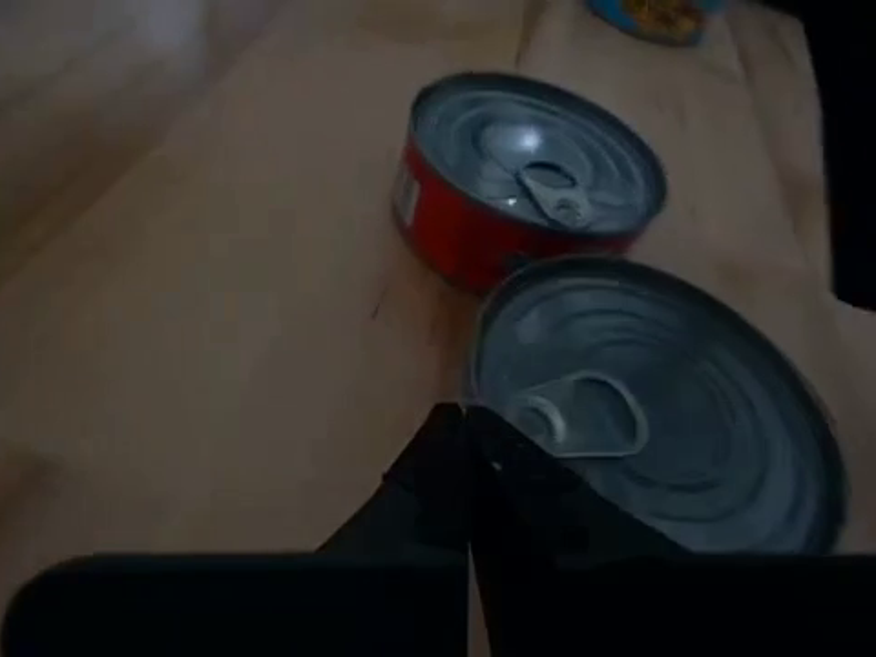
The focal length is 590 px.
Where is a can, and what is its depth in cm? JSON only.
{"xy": [530, 183], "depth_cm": 17.2}
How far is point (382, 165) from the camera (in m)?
0.22
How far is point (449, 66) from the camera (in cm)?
28.1
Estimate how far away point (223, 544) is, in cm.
12.2
